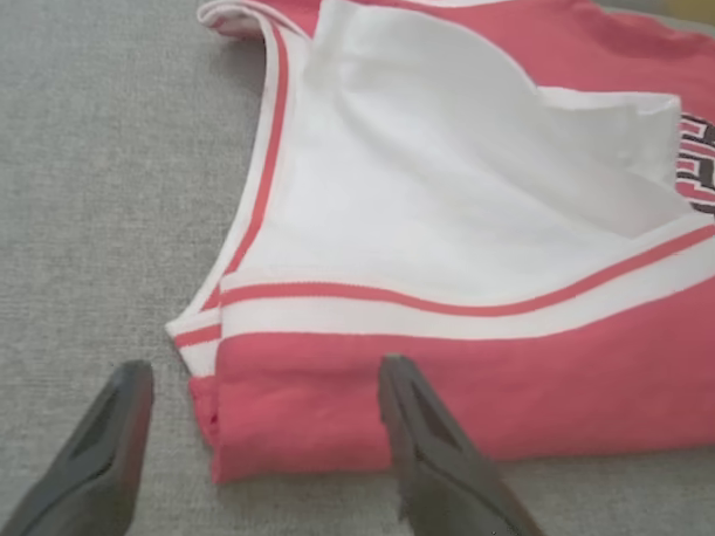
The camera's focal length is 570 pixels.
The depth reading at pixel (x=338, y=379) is 0.126m.
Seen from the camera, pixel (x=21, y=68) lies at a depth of 0.195m.
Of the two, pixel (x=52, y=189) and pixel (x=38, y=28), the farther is pixel (x=38, y=28).
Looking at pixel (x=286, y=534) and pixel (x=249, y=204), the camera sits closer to pixel (x=286, y=534).
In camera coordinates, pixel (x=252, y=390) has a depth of 0.121m.
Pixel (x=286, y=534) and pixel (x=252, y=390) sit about 0.032m from each other.
